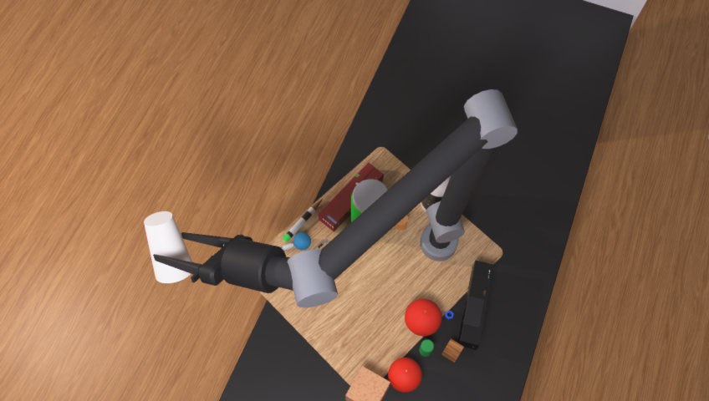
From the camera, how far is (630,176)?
7.850ft

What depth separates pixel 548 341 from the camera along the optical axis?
2145 millimetres

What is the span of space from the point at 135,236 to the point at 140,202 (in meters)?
0.129

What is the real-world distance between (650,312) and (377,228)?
1532 mm

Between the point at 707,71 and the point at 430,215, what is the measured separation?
69.51 inches

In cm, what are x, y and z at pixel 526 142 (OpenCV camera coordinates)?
(41.7, -14.1, 163.6)

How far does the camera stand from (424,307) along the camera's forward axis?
1389 millimetres

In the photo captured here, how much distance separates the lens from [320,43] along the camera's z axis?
103.91 inches

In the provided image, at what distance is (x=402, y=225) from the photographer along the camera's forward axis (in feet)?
4.946

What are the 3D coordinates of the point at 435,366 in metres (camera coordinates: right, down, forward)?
(0.169, 0.347, 1.409)

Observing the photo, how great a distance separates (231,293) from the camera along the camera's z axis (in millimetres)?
2211

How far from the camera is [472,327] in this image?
1.396 meters

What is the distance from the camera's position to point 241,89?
100.34 inches

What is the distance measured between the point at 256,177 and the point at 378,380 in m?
1.209

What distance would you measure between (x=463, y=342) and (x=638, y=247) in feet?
3.799

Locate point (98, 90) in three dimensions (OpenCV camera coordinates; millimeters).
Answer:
(-968, -415, 2547)

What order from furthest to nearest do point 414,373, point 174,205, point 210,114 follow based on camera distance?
point 210,114, point 174,205, point 414,373

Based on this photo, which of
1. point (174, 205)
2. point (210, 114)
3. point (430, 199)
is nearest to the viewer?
point (430, 199)

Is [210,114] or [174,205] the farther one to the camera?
[210,114]

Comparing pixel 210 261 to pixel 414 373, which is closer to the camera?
pixel 210 261

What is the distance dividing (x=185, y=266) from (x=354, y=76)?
162.2cm

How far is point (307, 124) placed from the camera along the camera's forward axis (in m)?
2.483

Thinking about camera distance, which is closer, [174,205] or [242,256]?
[242,256]
